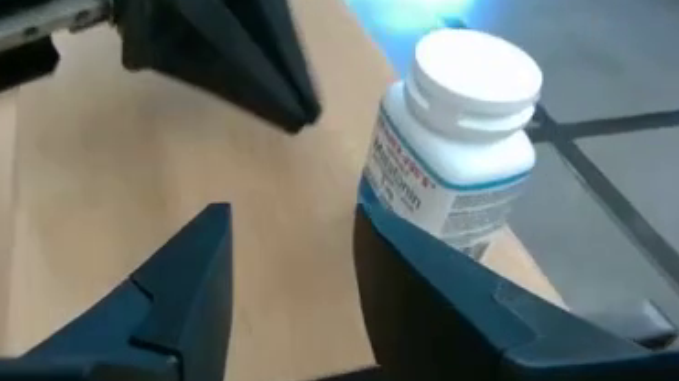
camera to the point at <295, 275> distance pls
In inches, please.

around 8.8 in

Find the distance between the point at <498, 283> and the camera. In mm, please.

around 78 mm

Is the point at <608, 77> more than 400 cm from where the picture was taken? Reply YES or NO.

NO

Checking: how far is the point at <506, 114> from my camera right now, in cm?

around 18.3 cm

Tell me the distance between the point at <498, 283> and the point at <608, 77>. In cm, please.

around 238.7 cm

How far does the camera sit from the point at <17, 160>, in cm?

around 23.9 cm

